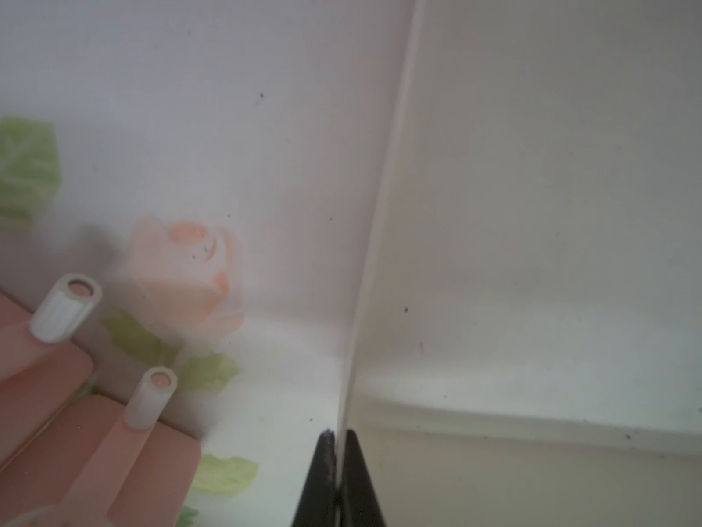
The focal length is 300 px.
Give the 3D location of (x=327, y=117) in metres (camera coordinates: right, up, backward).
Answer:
(-0.007, 0.038, -0.085)

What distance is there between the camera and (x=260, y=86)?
0.082 metres

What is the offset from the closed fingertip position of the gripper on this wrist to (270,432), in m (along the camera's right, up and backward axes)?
(-0.032, -0.016, -0.034)

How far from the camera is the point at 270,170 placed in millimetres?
89

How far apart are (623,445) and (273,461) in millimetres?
157

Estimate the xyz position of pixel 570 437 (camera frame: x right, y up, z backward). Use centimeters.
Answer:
(9.5, -7.1, -13.1)

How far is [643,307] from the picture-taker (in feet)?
0.354

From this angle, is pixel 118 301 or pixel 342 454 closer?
pixel 342 454

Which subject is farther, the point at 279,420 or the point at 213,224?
the point at 279,420

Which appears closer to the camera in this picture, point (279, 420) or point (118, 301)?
point (118, 301)

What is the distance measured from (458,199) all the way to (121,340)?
130 millimetres

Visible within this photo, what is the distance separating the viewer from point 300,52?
3.12 inches

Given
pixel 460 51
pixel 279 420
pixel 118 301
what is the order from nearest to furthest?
pixel 460 51 → pixel 118 301 → pixel 279 420

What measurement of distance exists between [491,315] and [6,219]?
0.165 metres

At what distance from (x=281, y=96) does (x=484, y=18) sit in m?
0.054

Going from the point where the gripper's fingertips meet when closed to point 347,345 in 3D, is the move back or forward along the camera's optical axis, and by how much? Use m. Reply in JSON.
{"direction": "forward", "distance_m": 0.018}

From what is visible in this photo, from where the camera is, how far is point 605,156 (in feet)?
0.295

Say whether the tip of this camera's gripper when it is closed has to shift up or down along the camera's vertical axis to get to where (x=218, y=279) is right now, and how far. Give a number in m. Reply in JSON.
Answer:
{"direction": "up", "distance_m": 0.049}

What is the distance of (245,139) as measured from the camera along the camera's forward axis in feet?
0.283

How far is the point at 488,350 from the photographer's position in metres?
0.114

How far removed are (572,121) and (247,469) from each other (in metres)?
0.176

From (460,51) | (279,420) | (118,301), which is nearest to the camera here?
(460,51)

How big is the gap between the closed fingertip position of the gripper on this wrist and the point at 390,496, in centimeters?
5.5

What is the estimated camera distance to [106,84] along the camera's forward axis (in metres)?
0.079

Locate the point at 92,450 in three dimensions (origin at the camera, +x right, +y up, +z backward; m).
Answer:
(-0.093, -0.062, -0.099)

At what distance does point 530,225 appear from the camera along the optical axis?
94mm

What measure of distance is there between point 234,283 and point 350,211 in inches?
1.84
